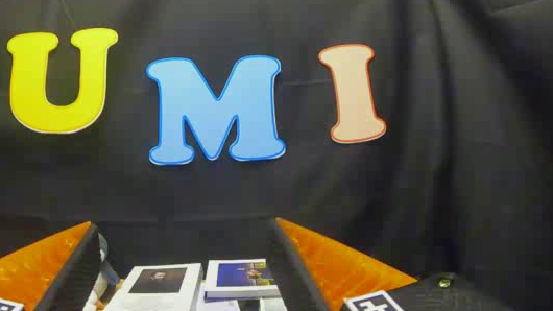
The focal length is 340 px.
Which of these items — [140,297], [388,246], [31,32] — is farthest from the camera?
[388,246]

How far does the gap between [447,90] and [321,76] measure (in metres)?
0.374

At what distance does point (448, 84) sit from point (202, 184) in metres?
0.745

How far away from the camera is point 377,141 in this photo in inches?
37.53

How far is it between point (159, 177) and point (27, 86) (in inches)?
18.43

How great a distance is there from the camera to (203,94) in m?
0.845

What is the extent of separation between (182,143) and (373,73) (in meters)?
0.574

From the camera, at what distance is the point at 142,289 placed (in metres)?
0.609

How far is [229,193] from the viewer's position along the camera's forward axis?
0.884 m

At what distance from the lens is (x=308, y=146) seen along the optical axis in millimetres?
924

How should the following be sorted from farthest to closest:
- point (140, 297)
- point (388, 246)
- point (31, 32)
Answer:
1. point (388, 246)
2. point (31, 32)
3. point (140, 297)

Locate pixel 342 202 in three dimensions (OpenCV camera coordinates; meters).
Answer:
(0.189, 0.155, 0.947)

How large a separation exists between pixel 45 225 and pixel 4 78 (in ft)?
1.633

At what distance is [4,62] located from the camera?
701 mm

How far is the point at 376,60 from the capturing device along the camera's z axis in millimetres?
936

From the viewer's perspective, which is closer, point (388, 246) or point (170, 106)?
point (170, 106)

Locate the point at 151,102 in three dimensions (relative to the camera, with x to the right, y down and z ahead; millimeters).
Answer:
(-317, -151, 823)

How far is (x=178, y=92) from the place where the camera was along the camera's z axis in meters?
0.830

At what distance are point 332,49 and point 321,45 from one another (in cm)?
3.2

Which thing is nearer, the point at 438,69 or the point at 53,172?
the point at 53,172

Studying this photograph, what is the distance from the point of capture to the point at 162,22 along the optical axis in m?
0.813

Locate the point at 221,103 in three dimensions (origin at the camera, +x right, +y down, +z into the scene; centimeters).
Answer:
(-13.9, -15.0, 85.7)

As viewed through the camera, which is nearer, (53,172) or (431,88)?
(53,172)
